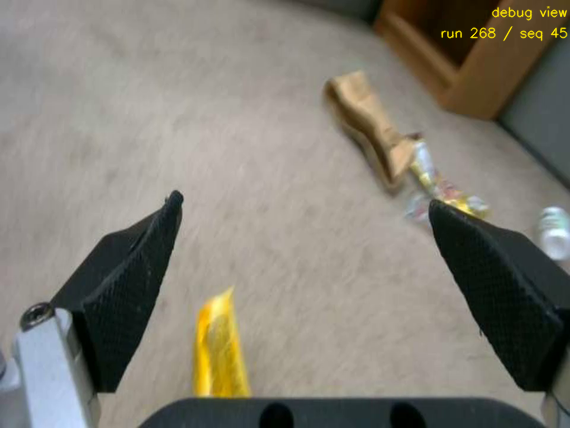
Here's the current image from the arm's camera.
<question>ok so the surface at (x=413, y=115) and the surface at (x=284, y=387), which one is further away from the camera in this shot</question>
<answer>surface at (x=413, y=115)</answer>
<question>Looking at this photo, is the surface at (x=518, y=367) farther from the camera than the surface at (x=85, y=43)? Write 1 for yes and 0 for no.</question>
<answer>0</answer>
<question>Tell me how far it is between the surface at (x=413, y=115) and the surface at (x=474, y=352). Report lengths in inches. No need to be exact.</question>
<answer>20</answer>
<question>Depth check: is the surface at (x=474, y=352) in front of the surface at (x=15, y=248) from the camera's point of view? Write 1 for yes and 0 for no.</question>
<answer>0</answer>
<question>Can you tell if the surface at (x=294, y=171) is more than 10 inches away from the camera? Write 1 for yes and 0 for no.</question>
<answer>1</answer>
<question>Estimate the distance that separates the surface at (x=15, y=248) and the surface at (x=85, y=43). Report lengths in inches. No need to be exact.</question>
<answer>10</answer>
